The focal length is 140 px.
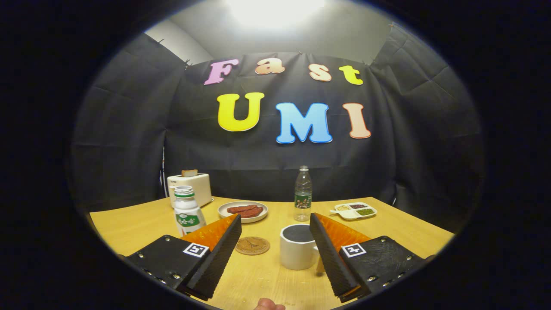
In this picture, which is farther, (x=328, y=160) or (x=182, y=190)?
(x=328, y=160)

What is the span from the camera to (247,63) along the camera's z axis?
88.5cm

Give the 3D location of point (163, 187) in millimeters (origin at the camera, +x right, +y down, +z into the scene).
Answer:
(-950, 254, 845)

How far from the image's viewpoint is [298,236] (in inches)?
8.63

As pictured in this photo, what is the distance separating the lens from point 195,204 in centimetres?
22.3

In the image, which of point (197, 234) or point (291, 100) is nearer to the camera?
point (197, 234)

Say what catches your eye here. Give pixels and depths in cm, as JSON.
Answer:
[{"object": "toaster", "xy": [193, 182], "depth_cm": 52.4}, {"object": "white juice bottle", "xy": [188, 213], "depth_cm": 20.2}]

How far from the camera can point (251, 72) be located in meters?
0.88

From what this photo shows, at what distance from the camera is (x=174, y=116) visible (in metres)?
0.85

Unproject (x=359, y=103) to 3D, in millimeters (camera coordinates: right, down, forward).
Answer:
(574, -472, 827)

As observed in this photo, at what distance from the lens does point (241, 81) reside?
879 mm

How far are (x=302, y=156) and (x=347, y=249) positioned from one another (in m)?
0.80

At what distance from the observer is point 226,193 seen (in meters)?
0.86

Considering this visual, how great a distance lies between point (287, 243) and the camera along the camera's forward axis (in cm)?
19.2

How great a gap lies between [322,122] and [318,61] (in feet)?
2.19

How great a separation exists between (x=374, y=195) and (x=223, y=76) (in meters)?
1.54

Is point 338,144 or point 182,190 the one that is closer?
point 182,190

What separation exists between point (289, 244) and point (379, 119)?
41.36 inches
